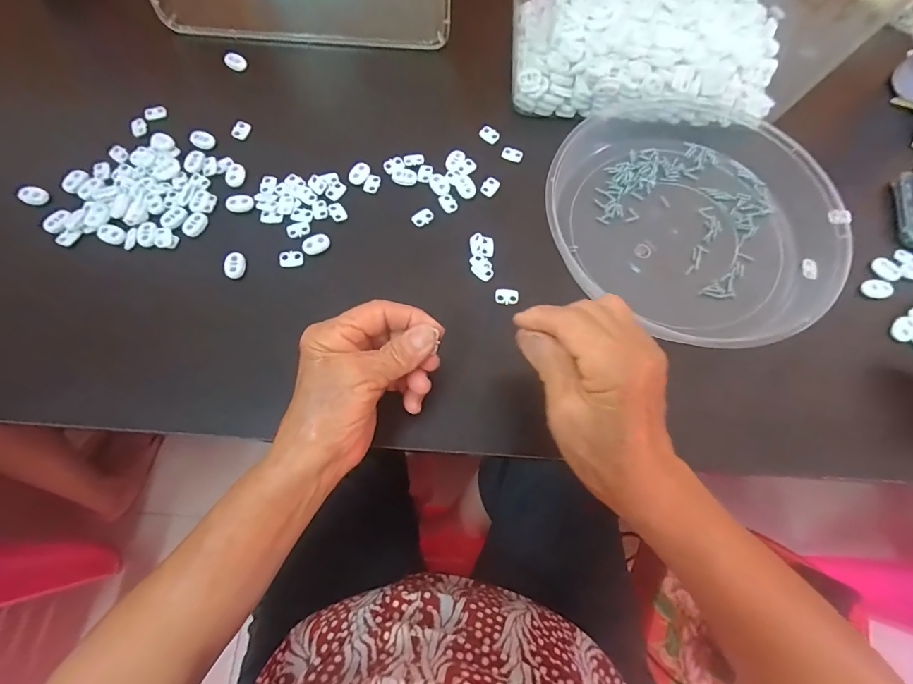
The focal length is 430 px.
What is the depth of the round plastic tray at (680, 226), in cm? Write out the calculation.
Edge pixels: (547, 220), (851, 220)
Real span ≈ 25.6 cm
Span in pixels = 851 - 547 = 304 px
Distance = focal length × real span / span in pixels = 430 × 25.6 / 304 = 36.2 cm
